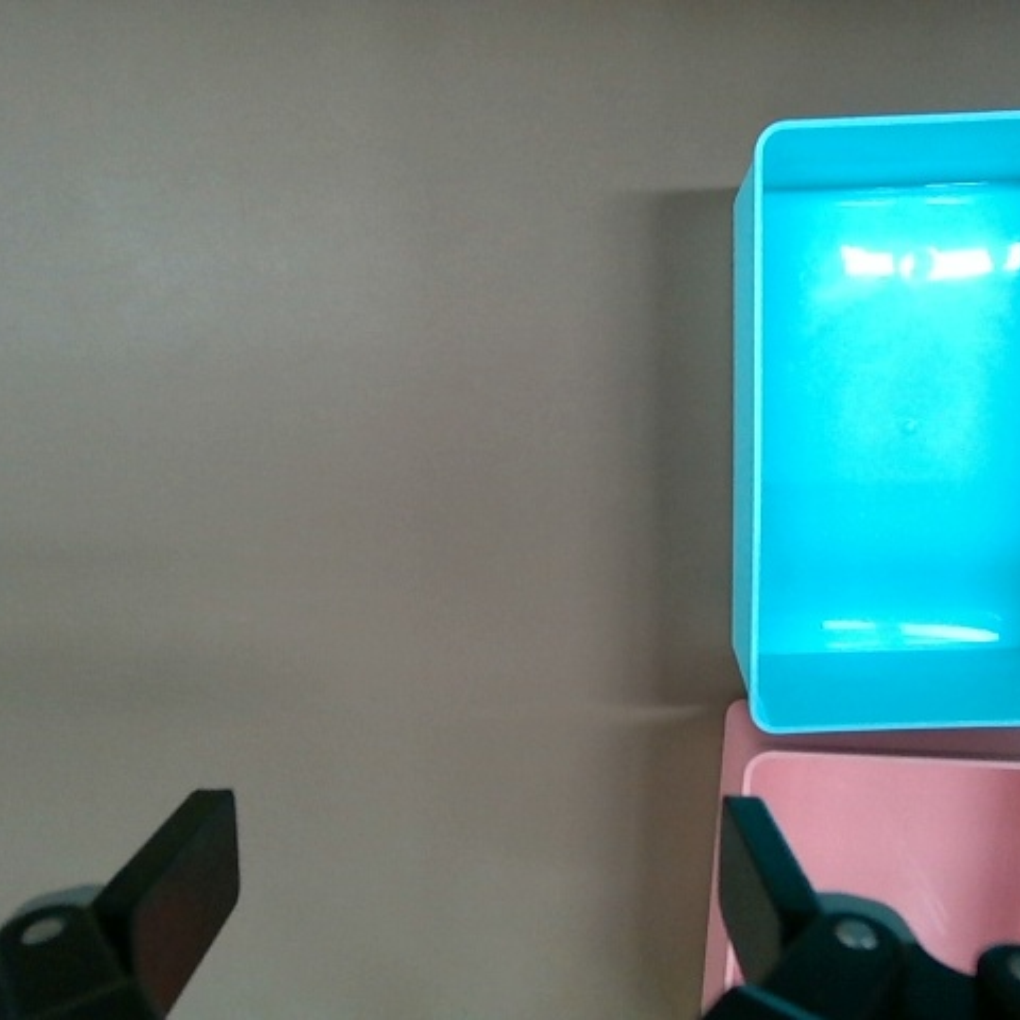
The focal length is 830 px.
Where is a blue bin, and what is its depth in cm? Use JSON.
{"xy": [961, 426], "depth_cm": 52.2}
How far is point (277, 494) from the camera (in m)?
0.539
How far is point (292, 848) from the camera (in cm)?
58.0
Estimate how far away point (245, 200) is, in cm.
50.9
